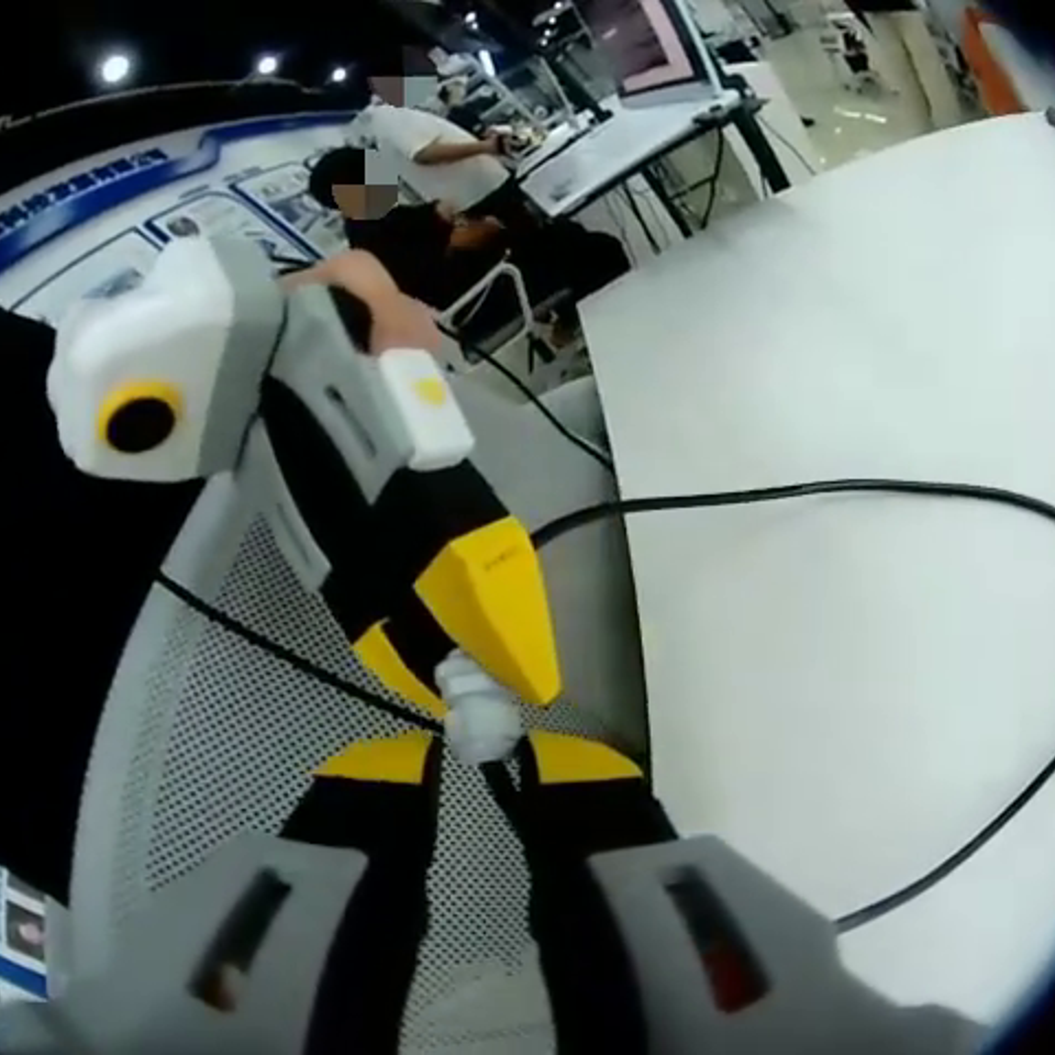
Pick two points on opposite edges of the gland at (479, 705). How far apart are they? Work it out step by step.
Physical size ~ 1.7 cm
Opposite edges: (447, 711), (514, 699)
Size in pixels = sqrt((514 - 447)**2 + (711 - 699)**2) = 68 px
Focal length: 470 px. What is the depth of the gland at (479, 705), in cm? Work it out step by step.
Depth = focal length * physical size / size in pixels = 470 * 1.7 / 68 = 11.8 cm
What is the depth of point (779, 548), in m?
0.219
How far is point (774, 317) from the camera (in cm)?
29.6
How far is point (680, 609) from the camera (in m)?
0.245
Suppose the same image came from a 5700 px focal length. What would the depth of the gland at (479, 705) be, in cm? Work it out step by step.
Depth = focal length * physical size / size in pixels = 5700 * 1.7 / 68 = 142.5 cm
